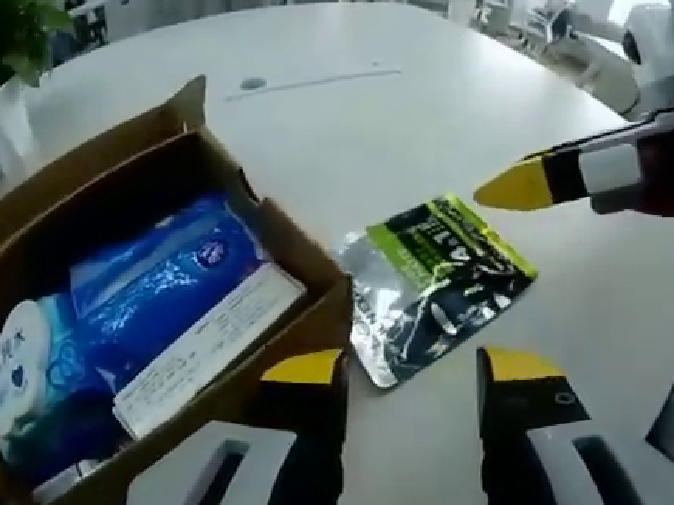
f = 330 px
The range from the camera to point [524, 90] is 0.472 metres.
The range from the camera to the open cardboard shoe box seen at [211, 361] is 0.135 metres.
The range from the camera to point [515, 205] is 0.139 metres.
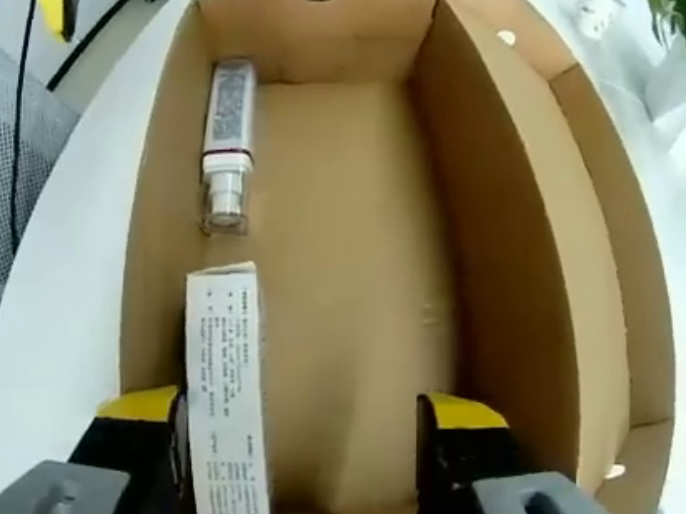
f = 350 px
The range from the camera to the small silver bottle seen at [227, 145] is 0.181 metres.
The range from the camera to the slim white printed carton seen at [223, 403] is 0.110 metres.
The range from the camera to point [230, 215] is 0.180 metres.
